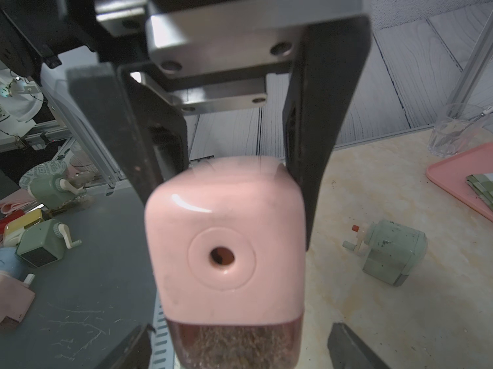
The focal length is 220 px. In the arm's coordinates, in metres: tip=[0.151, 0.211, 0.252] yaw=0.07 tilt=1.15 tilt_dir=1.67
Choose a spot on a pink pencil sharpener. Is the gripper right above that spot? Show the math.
Pink pencil sharpener: at (224, 260)
Spot straight below the gripper: (244, 329)
Error right in the picture ~ -0.003 m
Error up in the picture ~ 0.010 m
Picture right, in the arm's axes = (cos(yaw), sin(yaw)) = (cos(0.07), sin(0.07)) = (0.998, 0.070)
Picture up, in the arm's axes = (-sin(yaw), cos(yaw)) = (-0.070, 0.998)
Move = error right * picture right + error up * picture up = -0.003 * (0.998, 0.070) + 0.010 * (-0.070, 0.998) = (-0.004, 0.010) m
New position = tip + move = (0.151, 0.211) + (-0.004, 0.010) = (0.147, 0.221) m
Length of the move = sqrt((-0.004)**2 + 0.010**2) = 0.011 m
Lined up (within 0.02 m)? 0.011 < 0.02, so yes
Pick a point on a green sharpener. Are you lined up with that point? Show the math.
Green sharpener: at (388, 256)
Spot straight below the gripper: (244, 329)
Error right in the picture ~ 0.189 m
Error up in the picture ~ 0.123 m
Picture right, in the arm's axes = (cos(yaw), sin(yaw)) = (cos(0.07), sin(0.07)) = (0.998, 0.070)
Picture up, in the arm's axes = (-sin(yaw), cos(yaw)) = (-0.070, 0.998)
Move = error right * picture right + error up * picture up = 0.189 * (0.998, 0.070) + 0.123 * (-0.070, 0.998) = (0.180, 0.136) m
New position = tip + move = (0.151, 0.211) + (0.180, 0.136) = (0.331, 0.347) m
Length of the move = sqrt(0.180**2 + 0.136**2) = 0.226 m
Lined up (within 0.02 m)? 0.226 >= 0.02, so no
